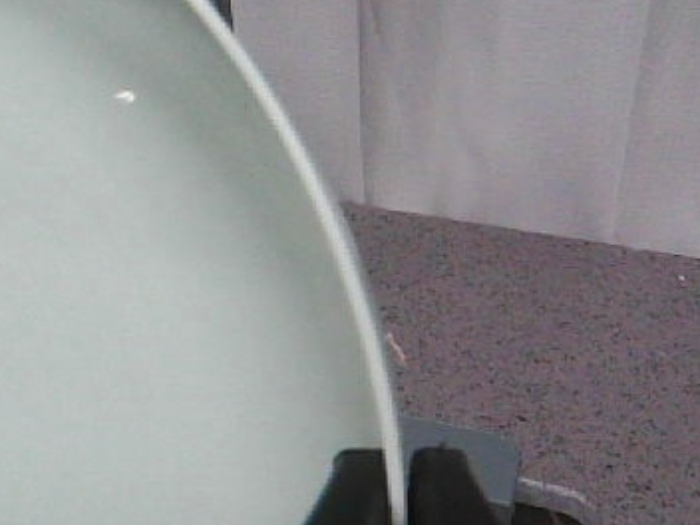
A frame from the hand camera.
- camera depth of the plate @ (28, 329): 6.0 inches
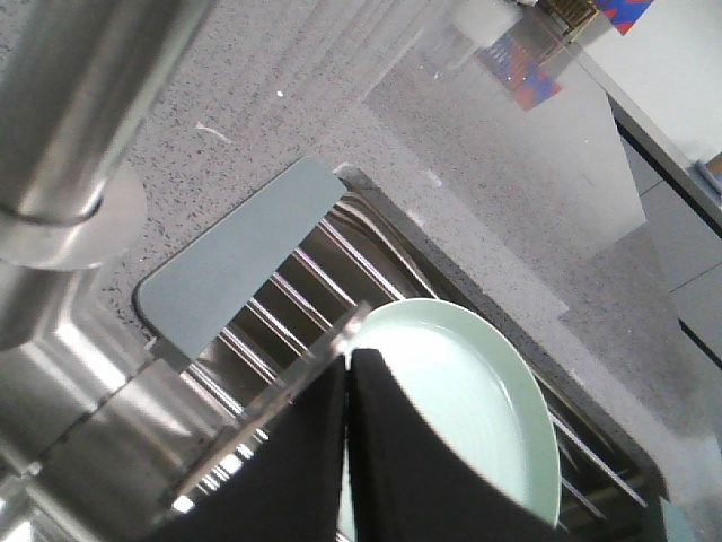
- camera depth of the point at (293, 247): 12.7 inches
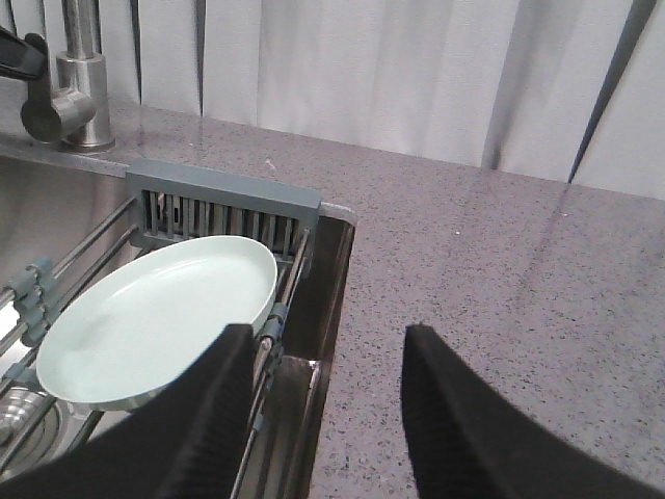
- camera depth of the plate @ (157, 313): 16.6 inches
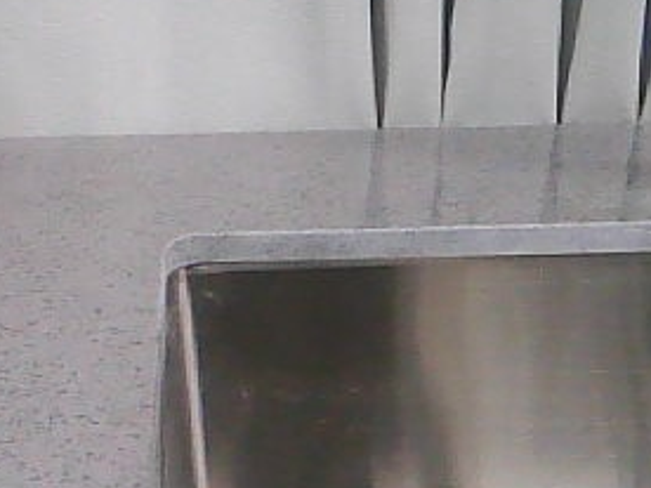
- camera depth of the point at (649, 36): 28.2 inches
